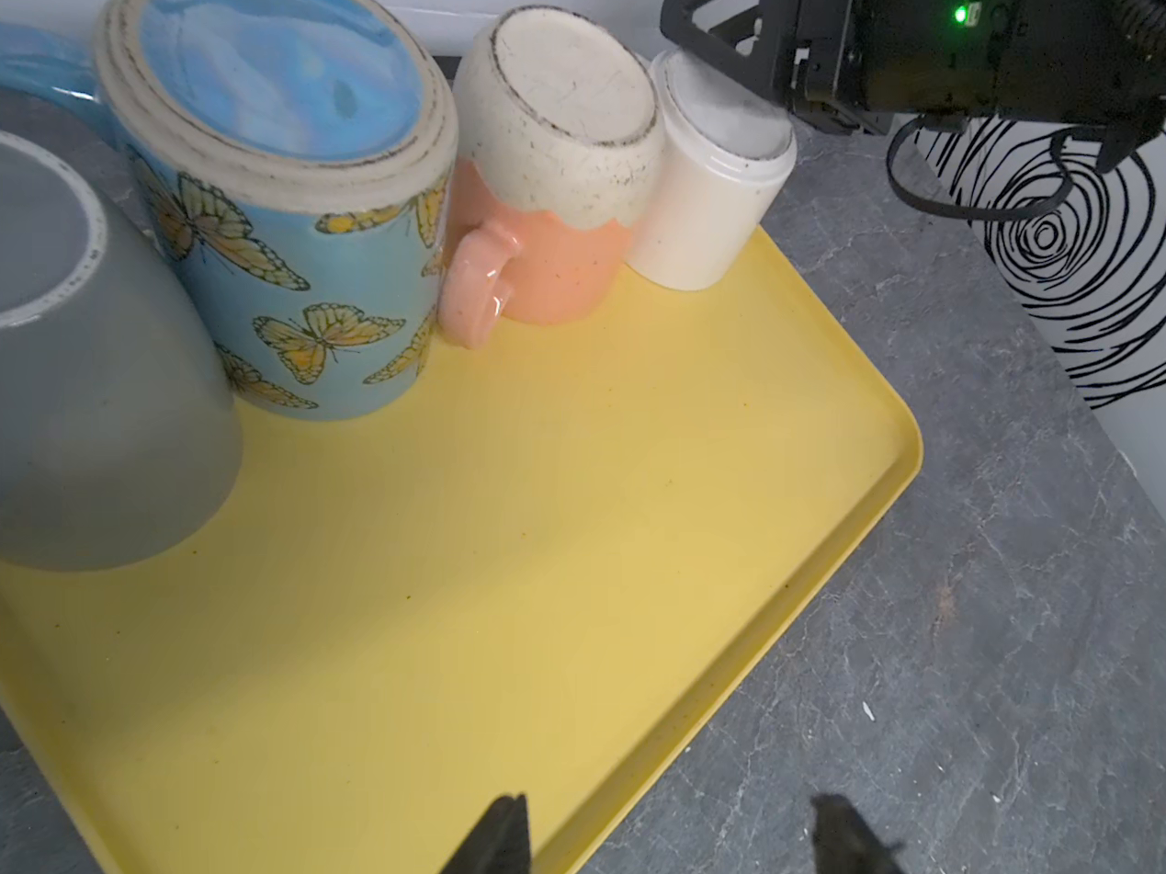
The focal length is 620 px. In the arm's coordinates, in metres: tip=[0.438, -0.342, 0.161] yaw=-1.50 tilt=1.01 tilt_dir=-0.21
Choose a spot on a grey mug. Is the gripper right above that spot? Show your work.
Grey mug: pixel (8, 366)
Where the gripper would land: (494, 823)
Error right in the image ≈ -0.128 m
Error up in the image ≈ 0.081 m
Image right, in the arm's axes = (cos(yaw), sin(yaw)) = (cos(-1.50), sin(-1.50)) = (0.071, -0.997)
Image up, in the arm's axes = (-sin(yaw), cos(yaw)) = (0.997, 0.071)
Move = error right × image right + error up × image up = -0.128 × (0.071, -0.997) + 0.081 × (0.997, 0.071) = (0.072, 0.133) m
Target = tip + move = (0.438, -0.342) + (0.072, 0.133) = (0.510, -0.209) m
Distance to move = √(0.072² + 0.133²) = 0.151 m
Lined up (within 0.02 m)? 0.151 ≥ 0.02, so no
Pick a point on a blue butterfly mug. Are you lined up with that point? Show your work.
Blue butterfly mug: pixel (271, 102)
Where the gripper would land: (494, 823)
Error right in the image ≈ -0.095 m
Error up in the image ≈ 0.152 m
Image right, in the arm's axes = (cos(yaw), sin(yaw)) = (cos(-1.50), sin(-1.50)) = (0.071, -0.997)
Image up, in the arm's axes = (-sin(yaw), cos(yaw)) = (0.997, 0.071)
Move = error right × image right + error up × image up = -0.095 × (0.071, -0.997) + 0.152 × (0.997, 0.071) = (0.145, 0.106) m
Target = tip + move = (0.438, -0.342) + (0.145, 0.106) = (0.583, -0.236) m
Distance to move = √(0.145² + 0.106²) = 0.180 m
Lined up (within 0.02 m)? 0.180 ≥ 0.02, so no
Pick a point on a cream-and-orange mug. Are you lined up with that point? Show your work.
Cream-and-orange mug: pixel (560, 118)
Where the gripper would land: (494, 823)
Error right in the image ≈ -0.021 m, after correcting for the viewing angle (in raw pixels, the point is right of the landing spot)
Error up in the image ≈ 0.216 m
Image right, in the arm's axes = (cos(yaw), sin(yaw)) = (cos(-1.50), sin(-1.50)) = (0.071, -0.997)
Image up, in the arm's axes = (-sin(yaw), cos(yaw)) = (0.997, 0.071)
Move = error right × image right + error up × image up = -0.021 × (0.071, -0.997) + 0.216 × (0.997, 0.071) = (0.214, 0.036) m
Target = tip + move = (0.438, -0.342) + (0.214, 0.036) = (0.652, -0.306) m
Distance to move = √(0.214² + 0.036²) = 0.217 m
Lined up (within 0.02 m)? 0.217 ≥ 0.02, so no
